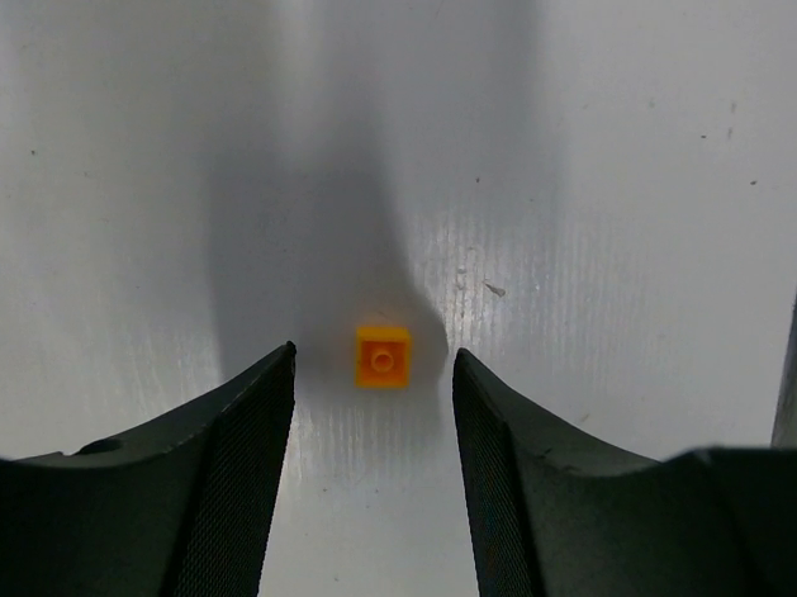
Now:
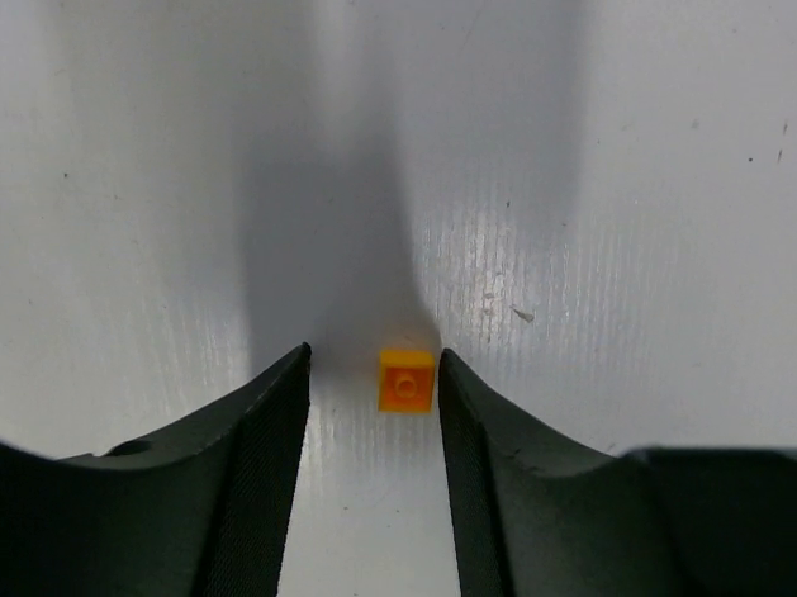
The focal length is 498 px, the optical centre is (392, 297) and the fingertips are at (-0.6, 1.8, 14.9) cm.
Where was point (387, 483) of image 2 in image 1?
[365, 463]
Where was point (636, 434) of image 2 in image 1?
[608, 405]
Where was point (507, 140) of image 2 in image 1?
[475, 119]
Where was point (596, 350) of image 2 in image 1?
[566, 323]
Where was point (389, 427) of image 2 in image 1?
[367, 405]
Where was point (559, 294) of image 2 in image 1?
[529, 268]
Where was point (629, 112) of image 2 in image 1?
[588, 92]
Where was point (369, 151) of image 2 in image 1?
[344, 143]
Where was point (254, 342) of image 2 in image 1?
[225, 329]
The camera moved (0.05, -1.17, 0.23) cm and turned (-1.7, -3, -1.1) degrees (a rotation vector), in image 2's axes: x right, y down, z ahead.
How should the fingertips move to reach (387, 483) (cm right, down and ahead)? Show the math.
In image 1: (365, 463)
Lens distortion: small
Without the rotation = (365, 463) rotated by (1.7, 3, 1.1) degrees = (388, 446)
Disparity in y = 446 − 483 = -37 px
Pixels from centre = 446 − 297 = 149 px
Depth = (focal length × move down − pixels from centre × move ahead) / disparity = (498 × (-1.17) − 149 × 0.23) / (-37) = (-582.66 − 34.27) / (-37) = -616.93 / (-37) = 16.7 cm
Right of the camera = (x − centre x) × depth / focal length = (387 − 392) × 16.7 / 498 = -0.2 cm
Down from the camera = (y − centre y) × depth / focal length = (483 − 297) × 16.7 / 498 = 6.2 cm
From the fingertips = (right, down, depth) − fingertips = (-0.2, 6.2, 16.7) − (-0.6, 1.8, 14.9) = (0.4, 4.4, 1.8) cm
Is that point where the fingertips would close? no
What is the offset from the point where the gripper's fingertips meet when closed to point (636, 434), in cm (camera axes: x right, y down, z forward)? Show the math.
In image 1: (608, 405)
Lens distortion: small
Without the rotation = (608, 405) rotated by (1.7, 3, 1.1) degrees = (636, 397)
Disparity in y = 397 − 434 = -37 px
Pixels from centre = 397 − 297 = 100 px
Depth = (focal length × move down − pixels from centre × move ahead) / disparity = (498 × (-1.17) − 100 × 0.23) / (-37) = (-582.66 − 23) / (-37) = -605.66 / (-37) = 16.4 cm
Right of the camera = (x − centre x) × depth / focal length = (636 − 392) × 16.4 / 498 = 8.0 cm
Down from the camera = (y − centre y) × depth / focal length = (434 − 297) × 16.4 / 498 = 4.5 cm
From the fingertips = (right, down, depth) − fingertips = (8.0, 4.5, 16.4) − (-0.6, 1.8, 14.9) = (8.6, 2.7, 1.5) cm
Is that point where the fingertips would close? no
